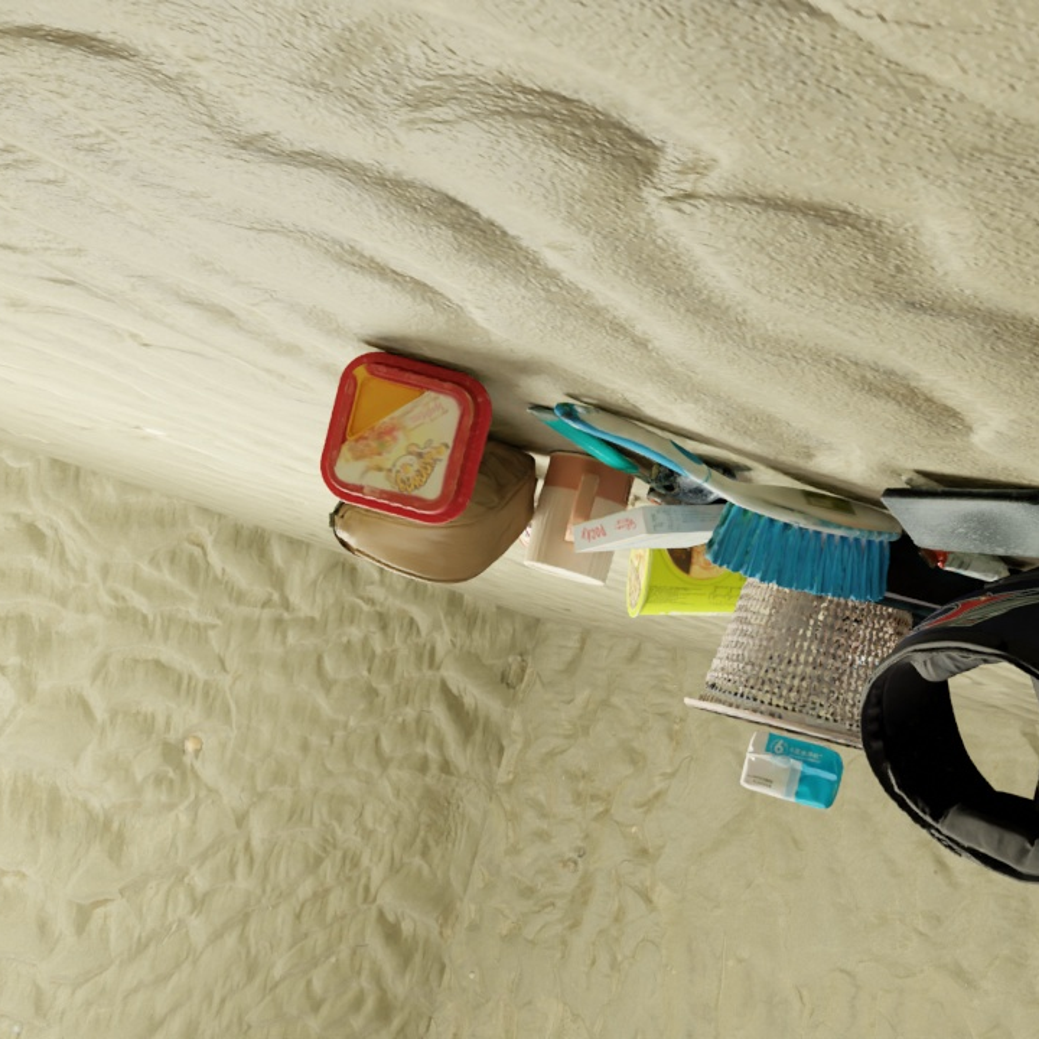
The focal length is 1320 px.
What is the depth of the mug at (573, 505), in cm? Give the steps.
Opposite edges: (592, 458), (559, 575)
Actual size ≈ 11.0 cm
Size in pixels = √((592 − 559)² + (575 − 458)²) = 122 px
Distance from the camera = focal length × actual size ÷ size in pixels = 1320 × 11.0 ÷ 122 = 119.0 cm
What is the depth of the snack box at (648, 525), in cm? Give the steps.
Opposite edges: (572, 530), (719, 523)
Actual size ≈ 13.0 cm
Size in pixels = √((719 − 572)² + (530 − 523)²) = 147 px
Distance from the camera = focal length × actual size ÷ size in pixels = 1320 × 13.0 ÷ 147 = 116.7 cm
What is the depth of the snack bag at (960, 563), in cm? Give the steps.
Opposite edges: (920, 553), (1010, 569)
Actual size ≈ 7.7 cm
Size in pixels = √((1010 − 920)² + (569 − 553)²) = 91 px
Distance from the camera = focal length × actual size ÷ size in pixels = 1320 × 7.7 ÷ 91 = 111.7 cm
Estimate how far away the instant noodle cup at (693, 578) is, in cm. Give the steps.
Opposite edges: (626, 583), (745, 580)
Actual size ≈ 13.0 cm
Size in pixels = √((745 − 626)² + (583 − 580)²) = 119 px
Distance from the camera = focal length × actual size ÷ size in pixels = 1320 × 13.0 ÷ 119 = 144.2 cm
